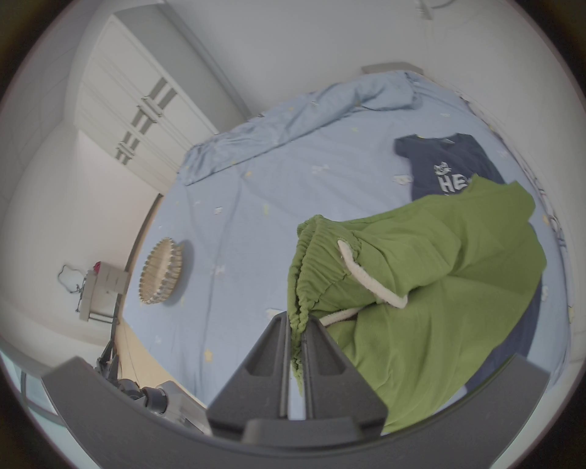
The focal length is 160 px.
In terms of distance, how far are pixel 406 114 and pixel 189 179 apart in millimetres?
1139

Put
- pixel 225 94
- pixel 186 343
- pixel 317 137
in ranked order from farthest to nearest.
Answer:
pixel 225 94
pixel 317 137
pixel 186 343

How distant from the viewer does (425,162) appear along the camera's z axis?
10.89 inches

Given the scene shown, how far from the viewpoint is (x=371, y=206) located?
327 millimetres

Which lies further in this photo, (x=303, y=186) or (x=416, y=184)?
(x=303, y=186)

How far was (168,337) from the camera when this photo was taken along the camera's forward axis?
40.1 cm

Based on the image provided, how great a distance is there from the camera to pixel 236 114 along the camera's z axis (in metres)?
1.25

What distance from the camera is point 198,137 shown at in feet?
3.62

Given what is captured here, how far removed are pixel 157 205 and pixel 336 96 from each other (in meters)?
4.04

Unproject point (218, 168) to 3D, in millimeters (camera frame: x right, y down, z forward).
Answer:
(-383, -343, 737)

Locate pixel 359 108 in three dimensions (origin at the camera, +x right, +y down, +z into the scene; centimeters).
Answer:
(27.3, -51.1, 50.6)

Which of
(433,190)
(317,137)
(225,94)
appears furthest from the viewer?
(225,94)

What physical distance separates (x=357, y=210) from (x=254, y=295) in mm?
305

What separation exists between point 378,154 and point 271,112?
2.003 feet

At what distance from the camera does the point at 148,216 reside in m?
2.91

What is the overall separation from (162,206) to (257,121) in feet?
3.01

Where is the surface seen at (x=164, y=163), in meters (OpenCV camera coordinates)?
(-1.408, -0.782, 1.348)

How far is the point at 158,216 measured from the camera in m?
0.94

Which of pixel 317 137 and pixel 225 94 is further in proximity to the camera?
pixel 225 94

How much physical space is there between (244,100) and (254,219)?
59.98 inches

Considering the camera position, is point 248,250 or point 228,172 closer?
point 248,250

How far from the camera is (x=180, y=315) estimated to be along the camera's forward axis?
422mm

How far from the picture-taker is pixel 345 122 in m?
0.51
